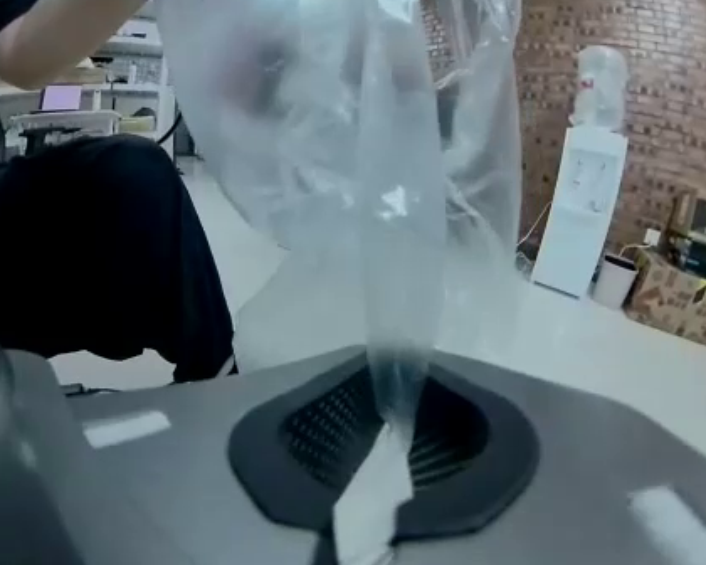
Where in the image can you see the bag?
(340, 52)

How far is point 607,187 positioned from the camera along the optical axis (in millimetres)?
752

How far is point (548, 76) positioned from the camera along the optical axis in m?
0.95

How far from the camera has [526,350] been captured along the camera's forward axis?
74.9 centimetres

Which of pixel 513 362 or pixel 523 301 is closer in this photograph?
pixel 513 362

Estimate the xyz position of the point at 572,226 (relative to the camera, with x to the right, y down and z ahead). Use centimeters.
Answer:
(106.3, -22.4, 94.2)

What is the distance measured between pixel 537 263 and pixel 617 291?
461mm

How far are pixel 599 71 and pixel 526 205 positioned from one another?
0.95m

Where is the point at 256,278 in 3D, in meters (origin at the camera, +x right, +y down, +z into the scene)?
(-0.418, -0.009, 1.099)

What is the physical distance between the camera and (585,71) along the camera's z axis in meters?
0.63

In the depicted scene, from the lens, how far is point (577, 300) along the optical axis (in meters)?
1.02

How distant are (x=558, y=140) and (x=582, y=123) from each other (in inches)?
14.66

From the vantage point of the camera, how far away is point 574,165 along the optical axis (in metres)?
0.83

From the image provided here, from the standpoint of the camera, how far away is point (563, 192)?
92.0 cm

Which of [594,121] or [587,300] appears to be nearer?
[594,121]

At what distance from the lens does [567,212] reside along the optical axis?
940 mm
